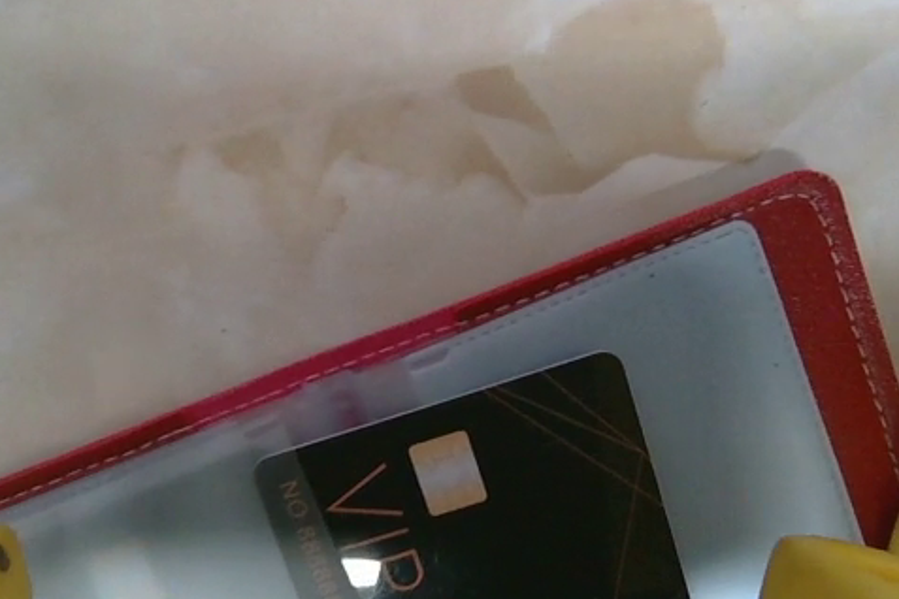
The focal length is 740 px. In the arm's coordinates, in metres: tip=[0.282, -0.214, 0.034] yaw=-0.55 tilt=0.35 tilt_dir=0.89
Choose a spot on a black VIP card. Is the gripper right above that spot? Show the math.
Black VIP card: pixel (524, 567)
Where the gripper would land: (390, 523)
Offset right in the image ≈ 0.020 m
Offset up in the image ≈ -0.006 m
Image right, in the arm's axes = (cos(yaw), sin(yaw)) = (cos(-0.55), sin(-0.55)) = (0.853, -0.523)
Image up, in the arm's axes = (-sin(yaw), cos(yaw)) = (0.523, 0.853)
Move = offset right × image right + offset up × image up = 0.020 × (0.853, -0.523) + (-0.006) × (0.523, 0.853) = (0.014, -0.016) m
New position = tip + move = (0.282, -0.214) + (0.014, -0.016) = (0.296, -0.230) m
Length of the move = √(0.014² + (-0.016)²) = 0.021 m
Lined up (within 0.02 m)? 0.021 ≥ 0.02, so no
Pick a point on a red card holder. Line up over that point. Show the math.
Red card holder: pixel (820, 334)
Where the gripper would land: (390, 523)
Offset right in the image ≈ 0.064 m
Offset up in the image ≈ 0.028 m
Image right, in the arm's axes = (cos(yaw), sin(yaw)) = (cos(-0.55), sin(-0.55)) = (0.853, -0.523)
Image up, in the arm's axes = (-sin(yaw), cos(yaw)) = (0.523, 0.853)
Move = offset right × image right + offset up × image up = 0.064 × (0.853, -0.523) + 0.028 × (0.523, 0.853) = (0.069, -0.010) m
New position = tip + move = (0.282, -0.214) + (0.069, -0.010) = (0.351, -0.224) m
Length of the move = √(0.069² + (-0.010)²) = 0.070 m
Already lined up (within 0.02 m)? 0.070 ≥ 0.02, so no
